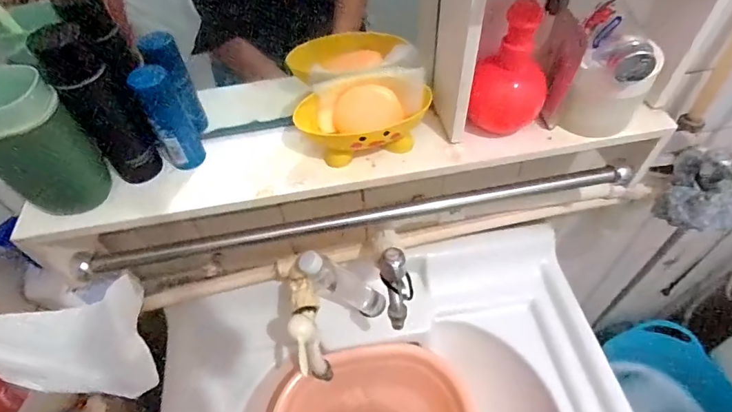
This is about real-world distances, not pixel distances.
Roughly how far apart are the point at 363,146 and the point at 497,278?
0.409 metres

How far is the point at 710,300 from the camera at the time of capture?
1.031 meters

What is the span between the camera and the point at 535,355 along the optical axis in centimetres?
63.0

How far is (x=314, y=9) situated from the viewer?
85.7 centimetres

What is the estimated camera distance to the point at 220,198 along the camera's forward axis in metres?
0.385

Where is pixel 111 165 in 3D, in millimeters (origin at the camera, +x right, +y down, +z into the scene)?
(-232, -37, 389)

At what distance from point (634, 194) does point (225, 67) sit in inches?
29.07

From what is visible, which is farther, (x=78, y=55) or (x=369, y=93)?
(x=369, y=93)

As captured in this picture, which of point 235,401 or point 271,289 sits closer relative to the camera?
point 235,401

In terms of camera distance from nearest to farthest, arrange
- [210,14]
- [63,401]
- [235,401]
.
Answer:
[63,401]
[235,401]
[210,14]

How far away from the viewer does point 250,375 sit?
0.610m

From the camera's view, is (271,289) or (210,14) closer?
(271,289)

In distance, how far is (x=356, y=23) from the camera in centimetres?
88.8

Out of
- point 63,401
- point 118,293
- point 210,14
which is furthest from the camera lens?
point 210,14

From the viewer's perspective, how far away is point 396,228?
0.565 meters

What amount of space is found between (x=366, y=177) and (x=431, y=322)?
36.0cm

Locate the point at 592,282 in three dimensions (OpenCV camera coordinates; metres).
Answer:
(0.485, 0.163, 0.920)

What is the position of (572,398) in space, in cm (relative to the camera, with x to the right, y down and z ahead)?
(28.0, 26.1, 58.4)

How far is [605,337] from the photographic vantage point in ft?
3.996

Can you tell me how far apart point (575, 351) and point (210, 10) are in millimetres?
826

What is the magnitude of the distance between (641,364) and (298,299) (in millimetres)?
1092

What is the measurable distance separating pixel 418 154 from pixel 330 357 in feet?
1.190

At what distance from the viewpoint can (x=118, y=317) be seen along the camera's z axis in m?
0.241
